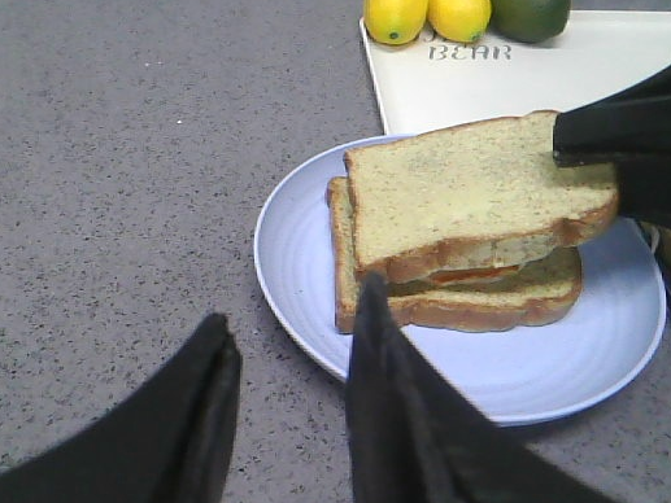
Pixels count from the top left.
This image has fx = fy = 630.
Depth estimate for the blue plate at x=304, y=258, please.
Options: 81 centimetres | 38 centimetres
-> 38 centimetres
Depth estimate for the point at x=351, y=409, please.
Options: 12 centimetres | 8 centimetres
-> 12 centimetres
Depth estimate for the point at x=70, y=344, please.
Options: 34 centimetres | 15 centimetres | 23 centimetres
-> 34 centimetres
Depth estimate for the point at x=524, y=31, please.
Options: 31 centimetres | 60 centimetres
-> 60 centimetres
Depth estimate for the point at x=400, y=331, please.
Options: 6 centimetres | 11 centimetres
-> 11 centimetres
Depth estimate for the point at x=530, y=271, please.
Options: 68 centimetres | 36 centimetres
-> 36 centimetres
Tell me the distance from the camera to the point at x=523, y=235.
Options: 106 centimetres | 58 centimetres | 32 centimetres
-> 32 centimetres
